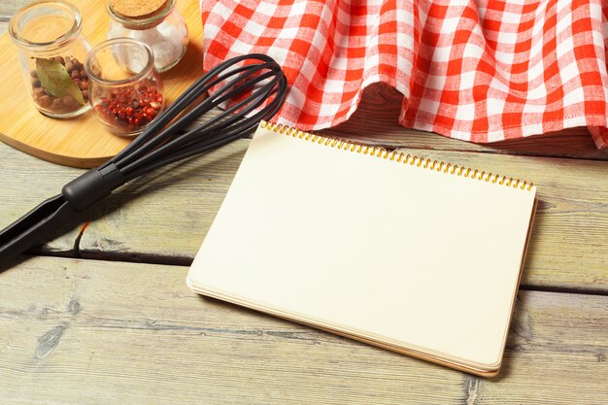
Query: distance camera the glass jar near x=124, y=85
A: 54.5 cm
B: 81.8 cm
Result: B
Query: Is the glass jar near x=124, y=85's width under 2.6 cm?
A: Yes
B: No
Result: B
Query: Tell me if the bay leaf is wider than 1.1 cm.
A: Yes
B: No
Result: A
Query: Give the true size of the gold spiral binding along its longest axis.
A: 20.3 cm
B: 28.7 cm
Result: A
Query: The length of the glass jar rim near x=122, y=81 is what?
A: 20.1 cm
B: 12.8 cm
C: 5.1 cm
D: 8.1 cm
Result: C
